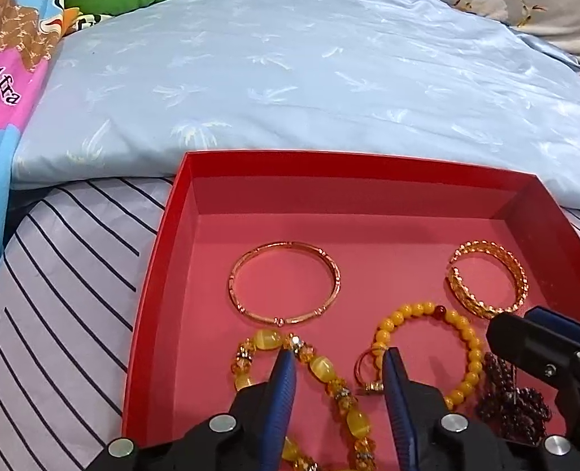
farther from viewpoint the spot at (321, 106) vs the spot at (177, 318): spot at (321, 106)
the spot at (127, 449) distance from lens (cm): 6.5
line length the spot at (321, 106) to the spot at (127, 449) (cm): 26.1
